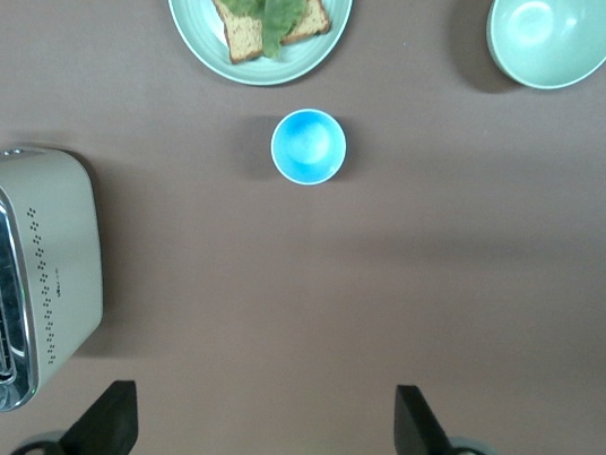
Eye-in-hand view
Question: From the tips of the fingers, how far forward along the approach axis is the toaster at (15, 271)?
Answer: about 23.2 centimeters

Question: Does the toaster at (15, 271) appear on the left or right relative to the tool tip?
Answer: left

